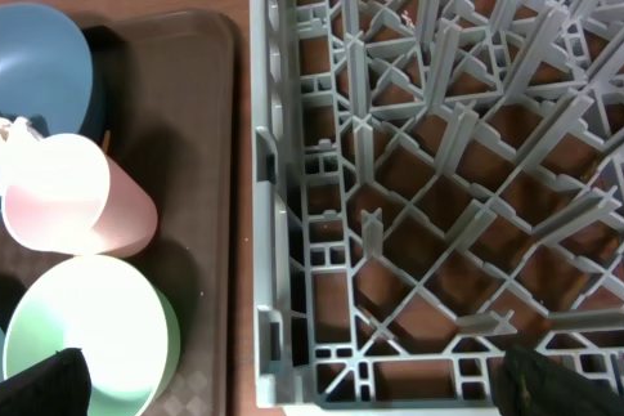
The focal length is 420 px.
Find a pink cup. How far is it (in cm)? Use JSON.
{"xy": [79, 210], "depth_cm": 29.4}
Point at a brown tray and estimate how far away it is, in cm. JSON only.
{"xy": [162, 56], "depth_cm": 37.4}
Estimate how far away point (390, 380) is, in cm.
26.7
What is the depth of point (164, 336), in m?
0.259
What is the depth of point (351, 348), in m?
0.267
